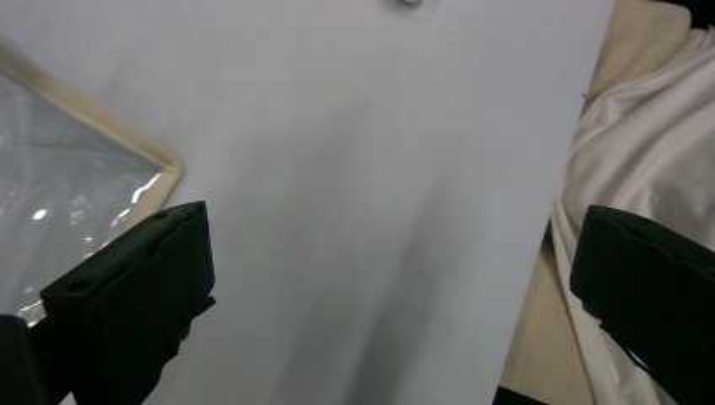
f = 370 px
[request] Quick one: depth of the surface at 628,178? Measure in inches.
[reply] 9.3in
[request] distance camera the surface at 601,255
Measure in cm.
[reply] 7.9cm
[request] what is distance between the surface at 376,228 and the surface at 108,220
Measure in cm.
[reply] 13.8cm
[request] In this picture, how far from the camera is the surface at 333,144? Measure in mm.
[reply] 204mm
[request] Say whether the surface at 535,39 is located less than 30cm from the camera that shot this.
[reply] Yes
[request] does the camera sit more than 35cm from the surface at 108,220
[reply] No
